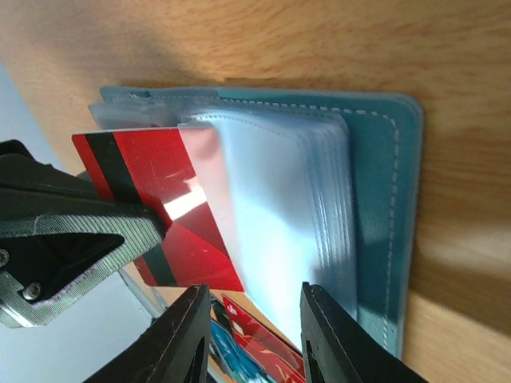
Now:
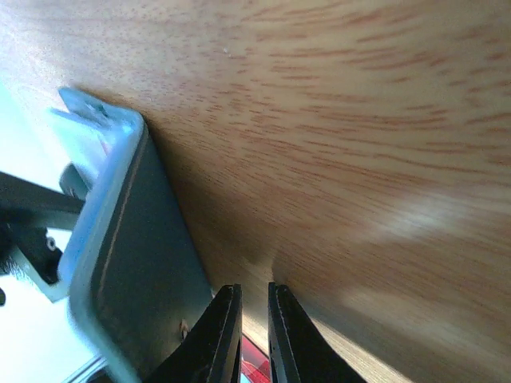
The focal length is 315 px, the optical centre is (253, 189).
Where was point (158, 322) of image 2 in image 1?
on the gripper
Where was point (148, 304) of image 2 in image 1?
on the gripper
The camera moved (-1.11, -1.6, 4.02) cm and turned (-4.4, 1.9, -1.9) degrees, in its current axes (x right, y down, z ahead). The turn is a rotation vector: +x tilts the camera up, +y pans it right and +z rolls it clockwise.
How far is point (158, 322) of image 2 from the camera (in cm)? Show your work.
Same point in image 1: it moves with the camera, so can't triangulate
Estimated depth ~ 9.2 cm
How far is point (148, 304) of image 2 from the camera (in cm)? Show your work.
Same point in image 1: it moves with the camera, so can't triangulate
Estimated depth ~ 8.7 cm
